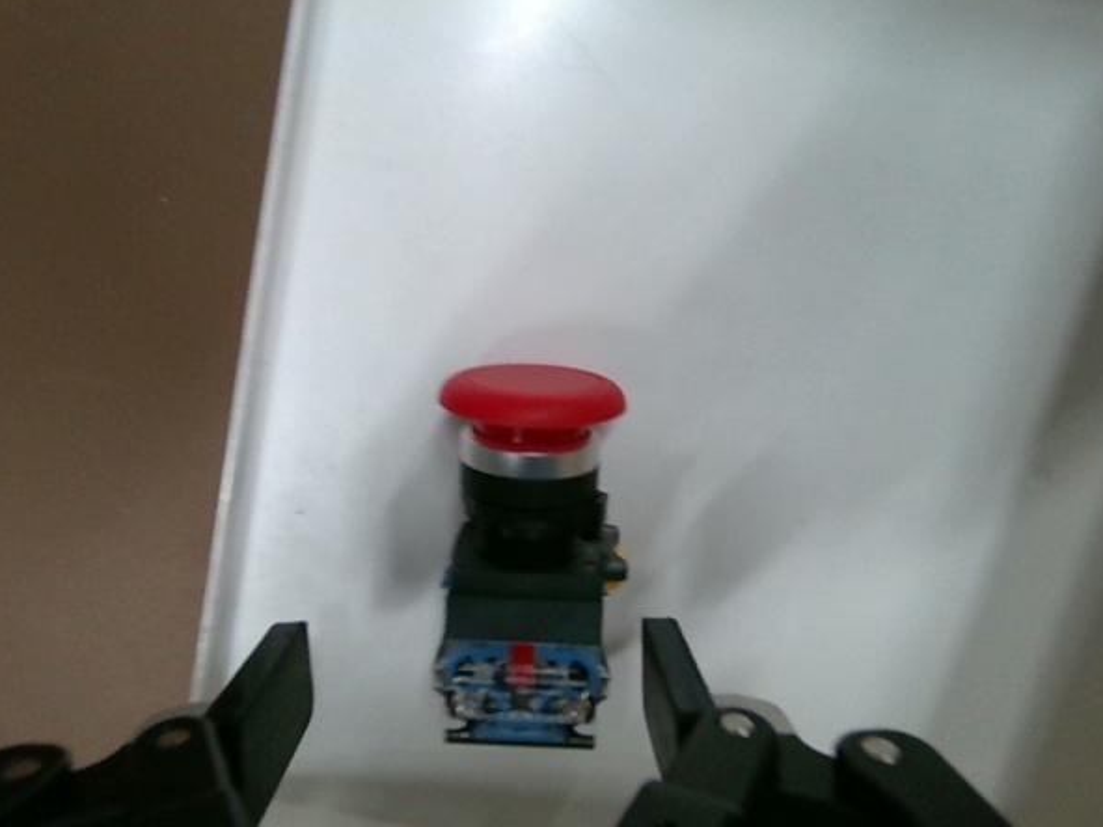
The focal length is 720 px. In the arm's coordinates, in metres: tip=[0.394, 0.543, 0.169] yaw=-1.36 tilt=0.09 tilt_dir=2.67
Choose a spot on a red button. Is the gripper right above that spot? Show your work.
Red button: at (528, 550)
Going straight down, the gripper lands at: (474, 645)
Error right in the picture ≈ 0.013 m
Error up in the picture ≈ 0.029 m
Picture right, in the arm's axes = (cos(yaw), sin(yaw)) = (cos(-1.36), sin(-1.36)) = (0.209, -0.978)
Picture up, in the arm's axes = (-sin(yaw), cos(yaw)) = (0.978, 0.209)
Move = error right × picture right + error up × picture up = 0.013 × (0.209, -0.978) + 0.029 × (0.978, 0.209) = (0.031, -0.007) m
Target = tip + move = (0.394, 0.543) + (0.031, -0.007) = (0.425, 0.536) m
Distance to move = √(0.031² + (-0.007)²) = 0.032 m
Lined up (within 0.02 m)? 0.032 ≥ 0.02, so no
